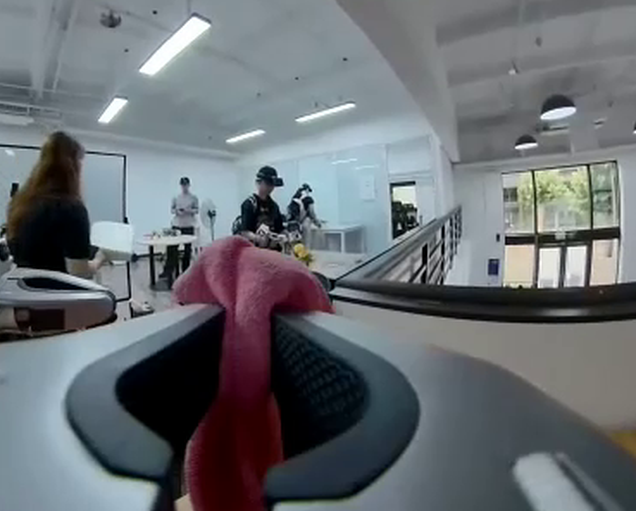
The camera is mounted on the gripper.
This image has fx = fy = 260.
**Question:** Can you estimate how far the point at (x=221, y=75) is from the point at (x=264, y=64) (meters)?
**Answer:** 0.86

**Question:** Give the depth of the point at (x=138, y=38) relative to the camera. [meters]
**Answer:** 2.18

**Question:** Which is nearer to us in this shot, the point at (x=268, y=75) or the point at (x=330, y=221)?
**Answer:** point at (x=268, y=75)

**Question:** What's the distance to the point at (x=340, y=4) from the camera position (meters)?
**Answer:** 0.88

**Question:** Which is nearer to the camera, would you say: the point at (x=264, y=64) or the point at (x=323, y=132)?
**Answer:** point at (x=264, y=64)

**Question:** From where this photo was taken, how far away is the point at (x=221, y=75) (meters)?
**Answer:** 3.69

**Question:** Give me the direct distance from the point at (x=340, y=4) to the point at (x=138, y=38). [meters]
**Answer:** 3.39

